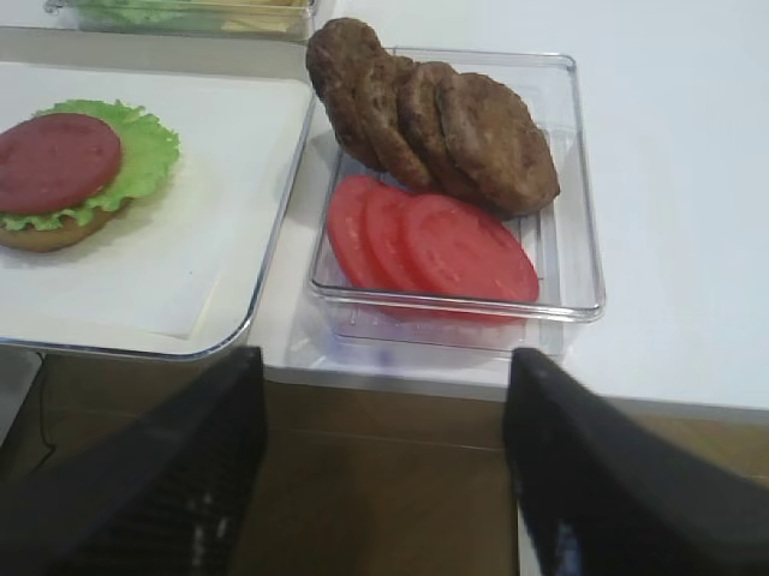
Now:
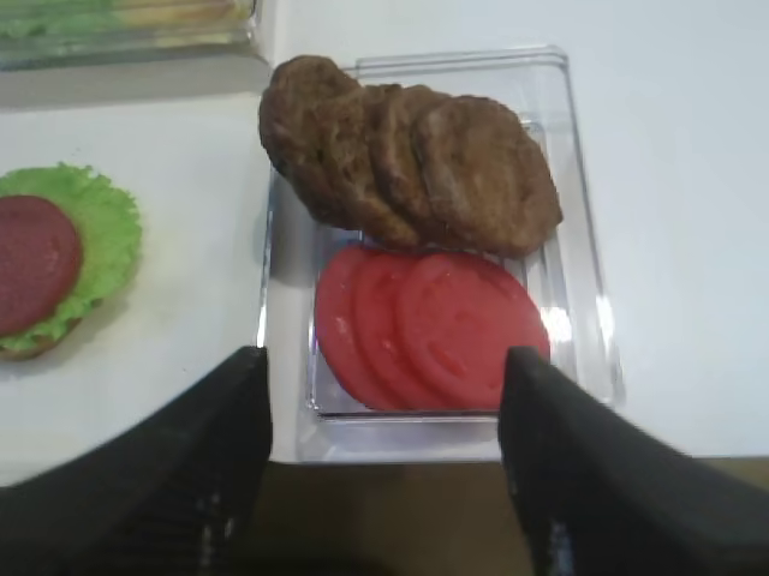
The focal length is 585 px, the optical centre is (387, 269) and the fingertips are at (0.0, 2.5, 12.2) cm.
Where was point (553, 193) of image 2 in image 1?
[553, 171]
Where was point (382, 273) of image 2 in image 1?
[392, 199]
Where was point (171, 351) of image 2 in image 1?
[183, 259]
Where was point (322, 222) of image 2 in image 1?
[345, 148]
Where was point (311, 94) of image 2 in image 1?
[354, 47]
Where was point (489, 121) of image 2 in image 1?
[503, 101]
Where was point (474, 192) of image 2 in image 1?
[484, 141]
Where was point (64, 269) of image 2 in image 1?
[102, 170]
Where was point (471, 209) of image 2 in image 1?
[481, 149]
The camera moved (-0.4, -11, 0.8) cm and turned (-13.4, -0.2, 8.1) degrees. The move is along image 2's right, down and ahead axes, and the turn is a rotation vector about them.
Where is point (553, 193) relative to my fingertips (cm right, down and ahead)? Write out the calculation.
Same point in image 1: (553, 171)
Lens distortion: small
With the camera's turn undone = (553, 171) rotated by (13.4, 0.2, -8.1) degrees = (541, -3)
Parallax in y = -3 - 193 = -196 px
Pixels from centre = -3 - 269 = -272 px
Depth = (focal length * move down - pixels from centre * move ahead) / parallax = (585 * (-11) - (-272) * 0.8) / (-196) = (-6435 - (-217.6)) / (-196) = -6217.4 / (-196) = 31.7 cm
Right of the camera = (x - centre x) * depth / focal length = (553 - 387) * 31.7 / 585 = 9.0 cm
Down from the camera = (y - centre y) * depth / focal length = (193 - 269) * 31.7 / 585 = -4.1 cm
From the fingertips = (right, down, depth) - fingertips = (9.0, -4.1, 31.7) - (0.0, 2.5, 12.2) = (9.0, -6.6, 19.5) cm
Would the fingertips close on that exact spot? no
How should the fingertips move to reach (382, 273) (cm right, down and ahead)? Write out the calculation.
Same point in image 1: (392, 199)
Lens distortion: small
With the camera's turn undone = (392, 199) rotated by (13.4, 0.2, -8.1) degrees = (374, 54)
Parallax in y = 54 - 273 = -219 px
Pixels from centre = 54 - 269 = -215 px
Depth = (focal length * move down - pixels from centre * move ahead) / parallax = (585 * (-11) - (-215) * 0.8) / (-219) = (-6435 - (-172)) / (-219) = -6263 / (-219) = 28.6 cm
Right of the camera = (x - centre x) * depth / focal length = (382 - 387) * 28.6 / 585 = -0.2 cm
Down from the camera = (y - centre y) * depth / focal length = (273 - 269) * 28.6 / 585 = 0.2 cm
From the fingertips = (right, down, depth) - fingertips = (-0.2, 0.2, 28.6) - (0.0, 2.5, 12.2) = (-0.2, -2.3, 16.4) cm
Would the fingertips close on that exact spot? no
